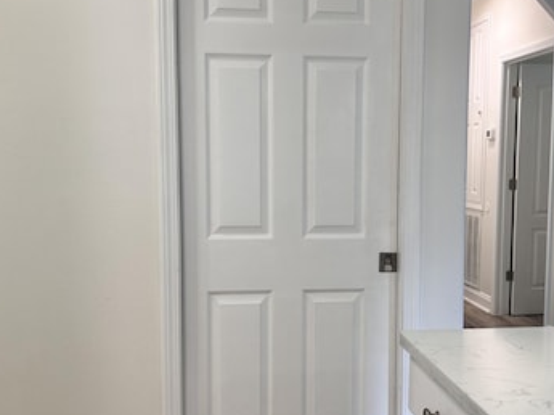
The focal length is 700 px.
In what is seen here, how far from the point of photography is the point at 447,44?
2.34 metres

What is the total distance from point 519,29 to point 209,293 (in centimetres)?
380

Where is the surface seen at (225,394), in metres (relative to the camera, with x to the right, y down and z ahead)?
(-0.17, 0.64, 2.39)

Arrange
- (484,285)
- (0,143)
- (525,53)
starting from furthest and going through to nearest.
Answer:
1. (484,285)
2. (525,53)
3. (0,143)

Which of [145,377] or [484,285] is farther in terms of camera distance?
[484,285]

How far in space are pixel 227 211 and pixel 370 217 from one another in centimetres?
49

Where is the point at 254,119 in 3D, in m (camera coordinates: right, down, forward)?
(-0.07, -0.29, 2.34)

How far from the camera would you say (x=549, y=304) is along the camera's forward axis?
14.3 ft

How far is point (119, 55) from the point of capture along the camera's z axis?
7.38ft

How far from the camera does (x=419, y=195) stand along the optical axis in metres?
2.35

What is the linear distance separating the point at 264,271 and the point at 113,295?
50 cm

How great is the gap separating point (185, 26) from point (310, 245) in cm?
82

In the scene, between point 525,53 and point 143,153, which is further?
point 525,53

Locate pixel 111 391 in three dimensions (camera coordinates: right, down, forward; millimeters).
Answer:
(-544, 608, 2321)

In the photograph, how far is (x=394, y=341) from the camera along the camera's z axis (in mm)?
2429

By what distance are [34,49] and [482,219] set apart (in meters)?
4.65

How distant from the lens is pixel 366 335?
2427mm

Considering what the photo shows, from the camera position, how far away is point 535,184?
219 inches

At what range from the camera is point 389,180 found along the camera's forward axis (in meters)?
2.39

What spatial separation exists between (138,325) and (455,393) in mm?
1333

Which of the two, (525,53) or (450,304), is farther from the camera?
(525,53)

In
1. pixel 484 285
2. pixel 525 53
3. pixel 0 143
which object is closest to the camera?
pixel 0 143

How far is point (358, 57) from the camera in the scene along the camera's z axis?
2.35 metres
